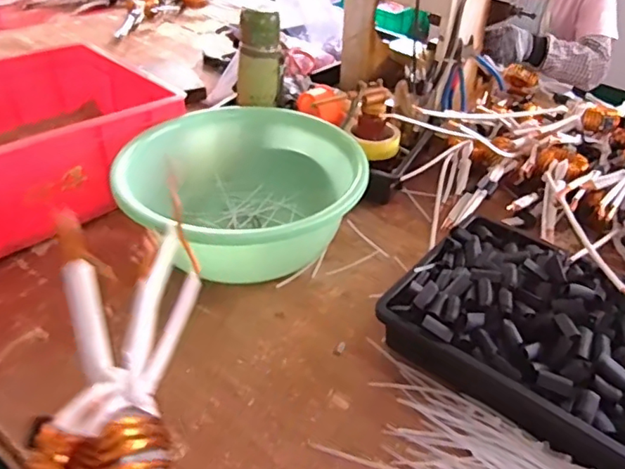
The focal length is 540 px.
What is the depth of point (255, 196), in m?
0.691
